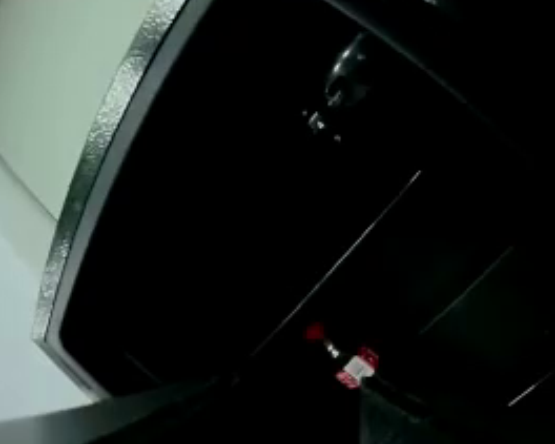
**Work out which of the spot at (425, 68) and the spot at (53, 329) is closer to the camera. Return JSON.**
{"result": "spot at (425, 68)"}

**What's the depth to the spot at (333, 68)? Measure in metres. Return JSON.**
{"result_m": 0.168}

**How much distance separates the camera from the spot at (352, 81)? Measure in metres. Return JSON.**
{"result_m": 0.169}

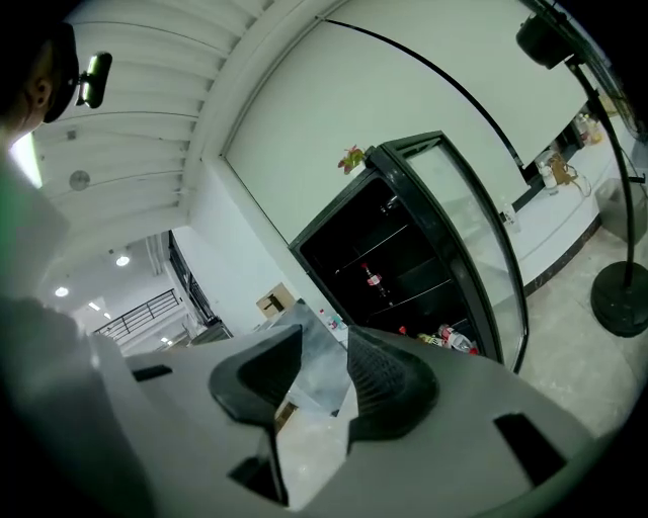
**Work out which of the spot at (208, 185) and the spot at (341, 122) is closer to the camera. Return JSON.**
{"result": "spot at (341, 122)"}

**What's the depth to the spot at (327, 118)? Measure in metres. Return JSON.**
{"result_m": 0.839}

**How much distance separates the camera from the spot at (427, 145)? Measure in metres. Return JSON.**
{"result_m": 0.321}

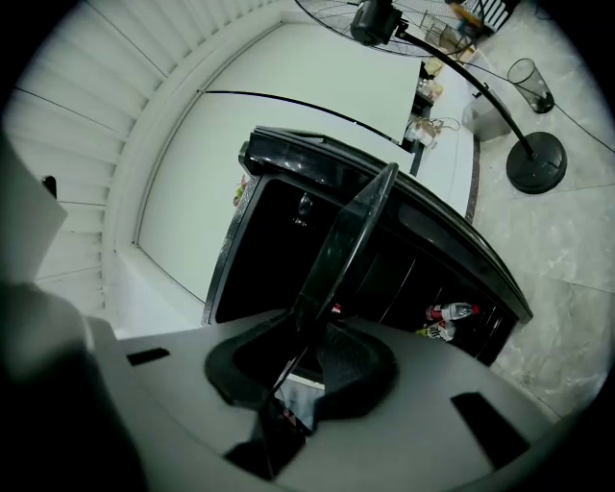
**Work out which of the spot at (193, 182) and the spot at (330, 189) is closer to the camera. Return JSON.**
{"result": "spot at (330, 189)"}

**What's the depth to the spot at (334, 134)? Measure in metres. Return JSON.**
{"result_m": 0.834}

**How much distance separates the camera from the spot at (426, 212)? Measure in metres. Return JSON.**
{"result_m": 0.165}

